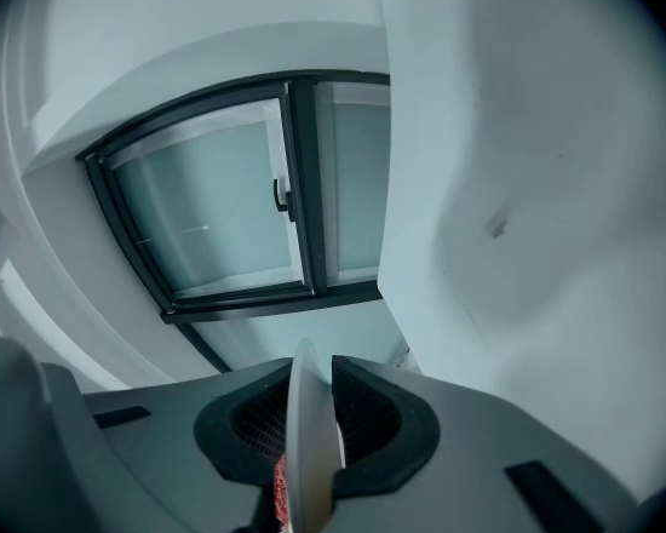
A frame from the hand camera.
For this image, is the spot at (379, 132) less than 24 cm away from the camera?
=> No
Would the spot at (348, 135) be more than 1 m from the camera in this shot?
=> No
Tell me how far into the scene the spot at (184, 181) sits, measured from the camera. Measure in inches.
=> 20.0 in
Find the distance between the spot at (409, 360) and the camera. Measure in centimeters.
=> 151.6 cm
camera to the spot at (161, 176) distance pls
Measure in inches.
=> 18.4 in
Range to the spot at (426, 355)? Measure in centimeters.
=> 27.7 cm
